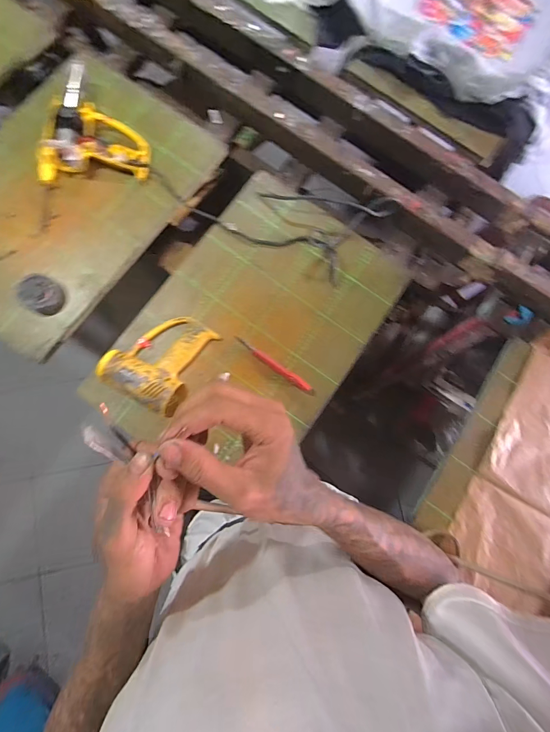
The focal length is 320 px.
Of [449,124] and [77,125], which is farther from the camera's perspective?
[449,124]

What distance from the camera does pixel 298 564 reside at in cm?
32.0

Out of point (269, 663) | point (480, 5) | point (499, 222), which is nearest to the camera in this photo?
point (269, 663)

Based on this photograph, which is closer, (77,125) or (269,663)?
(269,663)

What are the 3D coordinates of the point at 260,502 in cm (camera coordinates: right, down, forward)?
(-1.0, 9.7, 23.0)

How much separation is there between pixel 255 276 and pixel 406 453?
1065 millimetres

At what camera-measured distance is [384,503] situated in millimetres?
1395

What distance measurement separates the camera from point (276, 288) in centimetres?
65.8

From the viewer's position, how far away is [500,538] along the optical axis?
0.608m

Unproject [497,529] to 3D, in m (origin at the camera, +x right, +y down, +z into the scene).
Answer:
(0.422, 0.311, 0.612)

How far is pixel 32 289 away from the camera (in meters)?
0.597

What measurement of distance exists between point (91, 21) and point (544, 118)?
108.1 cm

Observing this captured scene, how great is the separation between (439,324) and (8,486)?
2100 mm

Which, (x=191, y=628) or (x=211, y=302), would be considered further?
(x=211, y=302)

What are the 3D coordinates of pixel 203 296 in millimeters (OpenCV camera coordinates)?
(-145, -141, 653)

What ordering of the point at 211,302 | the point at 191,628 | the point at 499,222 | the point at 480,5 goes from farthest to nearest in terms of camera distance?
the point at 480,5 → the point at 499,222 → the point at 211,302 → the point at 191,628

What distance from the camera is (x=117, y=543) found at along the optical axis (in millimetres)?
218

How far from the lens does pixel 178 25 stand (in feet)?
2.582

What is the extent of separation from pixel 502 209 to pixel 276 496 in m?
0.802

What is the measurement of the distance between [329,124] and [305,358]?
0.579 metres

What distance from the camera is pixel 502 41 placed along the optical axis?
2.556ft

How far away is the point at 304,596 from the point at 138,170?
78.2 centimetres

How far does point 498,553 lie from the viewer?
601 mm
